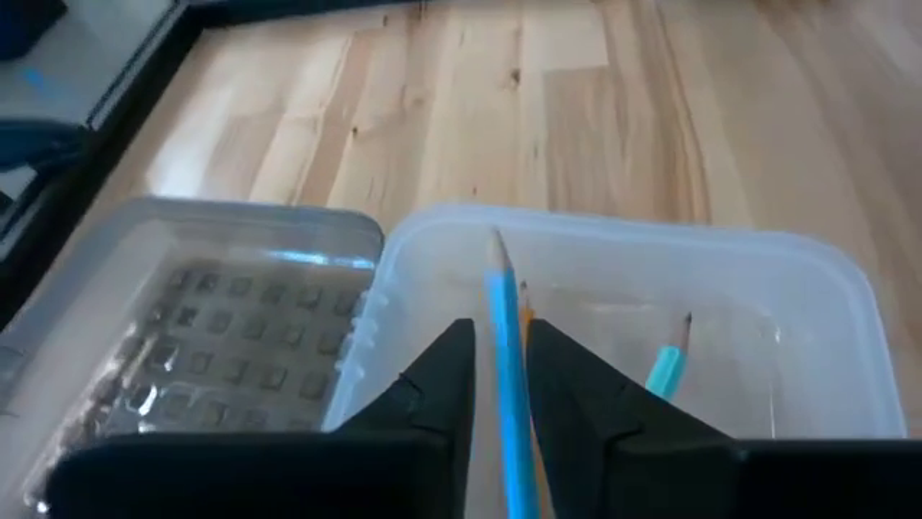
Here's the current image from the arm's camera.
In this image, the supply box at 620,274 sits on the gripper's right.
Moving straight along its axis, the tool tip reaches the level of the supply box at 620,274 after 6.0 centimeters.
